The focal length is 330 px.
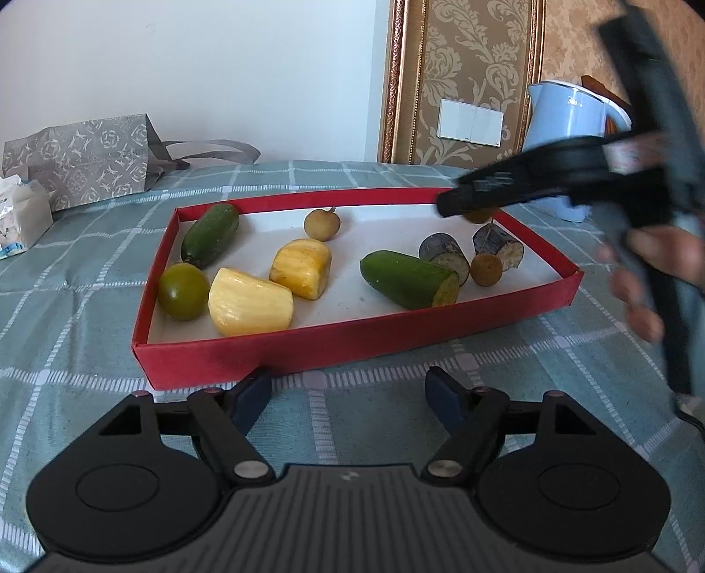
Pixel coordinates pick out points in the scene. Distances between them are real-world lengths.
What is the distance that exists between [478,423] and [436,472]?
0.080ft

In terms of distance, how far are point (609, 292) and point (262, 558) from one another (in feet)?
1.242

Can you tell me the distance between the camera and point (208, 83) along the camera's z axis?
0.563 meters

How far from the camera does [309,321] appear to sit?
20.5 cm

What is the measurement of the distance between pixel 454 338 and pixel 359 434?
9.1 cm

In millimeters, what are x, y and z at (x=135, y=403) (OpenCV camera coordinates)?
(-65, 34, 81)

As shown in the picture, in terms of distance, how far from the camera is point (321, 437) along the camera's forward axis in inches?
5.57

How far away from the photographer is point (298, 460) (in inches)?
5.12

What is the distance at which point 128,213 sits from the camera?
342 mm

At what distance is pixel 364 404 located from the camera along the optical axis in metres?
0.160

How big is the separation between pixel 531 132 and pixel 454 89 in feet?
0.796

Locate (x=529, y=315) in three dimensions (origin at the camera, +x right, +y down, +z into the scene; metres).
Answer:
(0.136, 0.017, 0.220)

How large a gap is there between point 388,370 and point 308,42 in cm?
70.9

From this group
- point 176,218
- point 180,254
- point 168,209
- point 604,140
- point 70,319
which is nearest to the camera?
point 604,140

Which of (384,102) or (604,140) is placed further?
(384,102)

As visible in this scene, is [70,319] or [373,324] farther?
[70,319]

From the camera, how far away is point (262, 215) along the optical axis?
0.302 metres

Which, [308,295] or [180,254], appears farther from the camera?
[180,254]

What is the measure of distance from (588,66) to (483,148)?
55.4 cm

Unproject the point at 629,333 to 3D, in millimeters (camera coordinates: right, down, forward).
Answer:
(257, 37, 218)

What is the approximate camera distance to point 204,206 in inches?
10.97

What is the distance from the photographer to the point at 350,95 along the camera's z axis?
651mm

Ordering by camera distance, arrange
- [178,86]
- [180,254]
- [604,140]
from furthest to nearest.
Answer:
[178,86] → [180,254] → [604,140]
